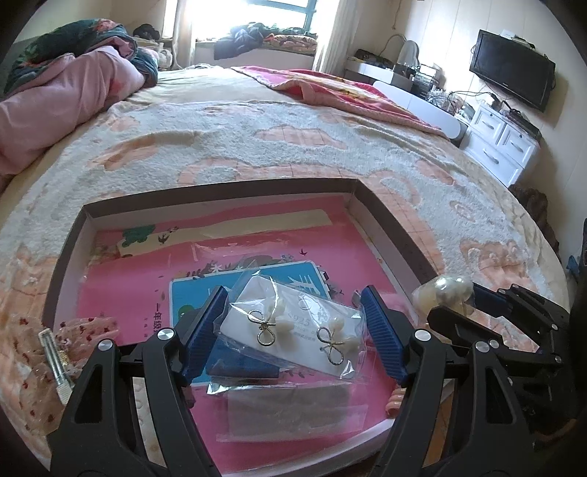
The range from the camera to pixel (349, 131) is 47.0 centimeters.
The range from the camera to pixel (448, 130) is 128.6 centimeters.
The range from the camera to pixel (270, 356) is 8.8 centimeters.
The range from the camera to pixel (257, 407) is 9.5 centimeters.
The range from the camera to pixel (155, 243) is 18.0 centimeters.
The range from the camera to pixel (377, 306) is 9.4 centimeters.
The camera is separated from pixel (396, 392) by 11.6 centimeters.
